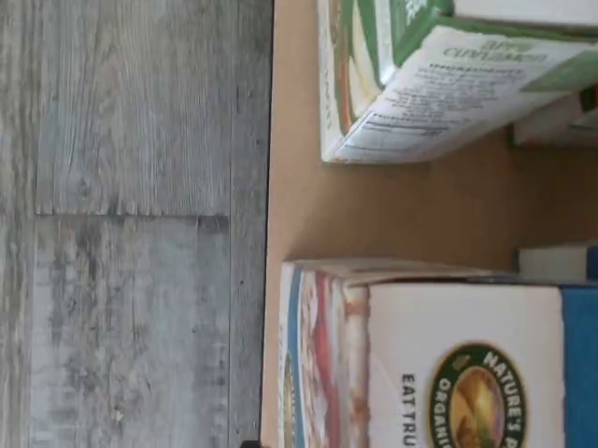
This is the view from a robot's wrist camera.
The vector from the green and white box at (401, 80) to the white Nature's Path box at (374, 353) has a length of 8 cm.
